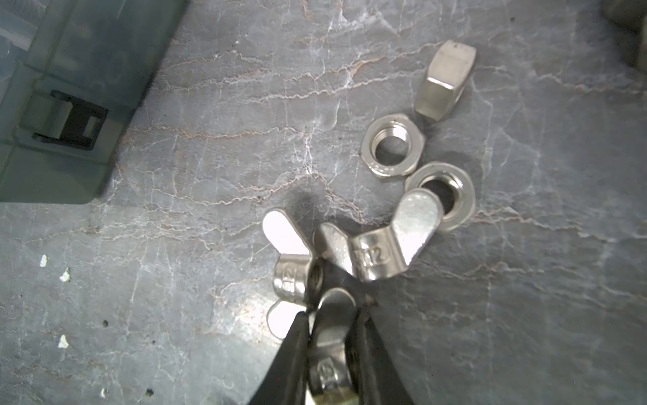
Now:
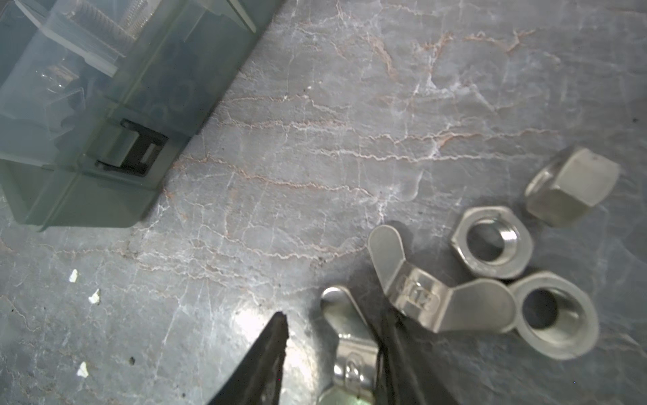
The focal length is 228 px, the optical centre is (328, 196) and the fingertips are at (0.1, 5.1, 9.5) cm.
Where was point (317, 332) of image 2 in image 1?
[261, 262]
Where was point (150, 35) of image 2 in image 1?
[62, 1]
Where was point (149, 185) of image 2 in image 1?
[98, 159]
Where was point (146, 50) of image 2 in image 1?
[61, 17]
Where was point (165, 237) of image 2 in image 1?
[122, 208]
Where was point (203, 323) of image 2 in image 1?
[164, 276]
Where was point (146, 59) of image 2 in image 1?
[62, 26]
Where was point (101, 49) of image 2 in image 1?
[18, 25]
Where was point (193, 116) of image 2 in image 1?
[131, 86]
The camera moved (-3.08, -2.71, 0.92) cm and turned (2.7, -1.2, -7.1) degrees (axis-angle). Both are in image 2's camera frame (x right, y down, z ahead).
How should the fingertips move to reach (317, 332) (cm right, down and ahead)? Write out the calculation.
Match in image 1: (261, 262)
Lens distortion: small
Corrected for the turn = (261, 262) rotated by (-2.7, 1.2, 7.1) degrees = (257, 265)
Disparity in y = 265 - 332 = -67 px
Pixels from centre = 265 - 196 = 69 px
Depth = (focal length × move down - pixels from centre × move ahead) / disparity = (228 × (-2.71) - 69 × 0.92) / (-67) = (-617.88 - 63.48) / (-67) = -681.36 / (-67) = 10.2 cm
Right of the camera ≈ -0.5 cm
Down from the camera ≈ 5.7 cm
Offset = (right, down, depth) - fingertips = (-0.5, 5.7, 10.2) - (0.1, 5.1, 9.5) = (-0.6, 0.6, 0.7) cm
Between the fingers? yes
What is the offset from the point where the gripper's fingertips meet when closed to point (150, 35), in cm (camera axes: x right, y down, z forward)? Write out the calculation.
Match in image 1: (62, 1)
Lens distortion: small
Corrected for the turn = (62, 1) rotated by (-2.7, 1.2, 7.1) degrees = (107, -6)
Disparity in x = 107 - 150 = -43 px
Pixels from centre = 107 - 328 = -221 px
Depth = (focal length × move right - pixels from centre × move ahead) / disparity = (228 × (-3.08) - (-221) × 0.92) / (-43) = (-702.24 - (-203.32)) / (-43) = -498.92 / (-43) = 11.6 cm
Right of the camera ≈ -9.1 cm
Down from the camera ≈ -7.7 cm
Offset = (right, down, depth) - fingertips = (-9.1, -7.7, 11.6) - (0.1, 5.1, 9.5) = (-9.2, -12.8, 2.1) cm
Between the fingers? no
